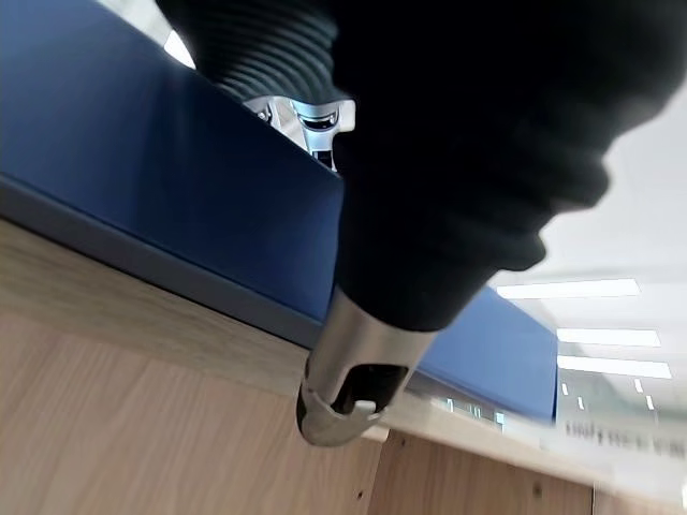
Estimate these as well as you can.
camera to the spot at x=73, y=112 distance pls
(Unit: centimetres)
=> The depth is 7.7 centimetres.
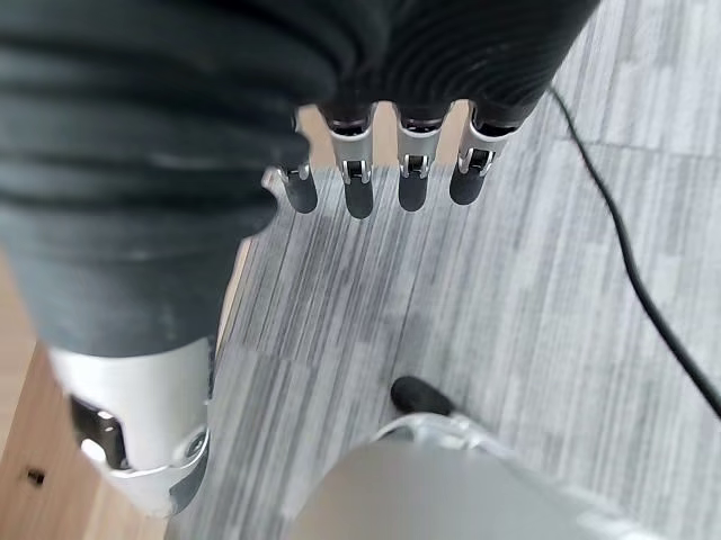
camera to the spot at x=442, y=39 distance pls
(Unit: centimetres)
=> The depth is 6.1 centimetres.
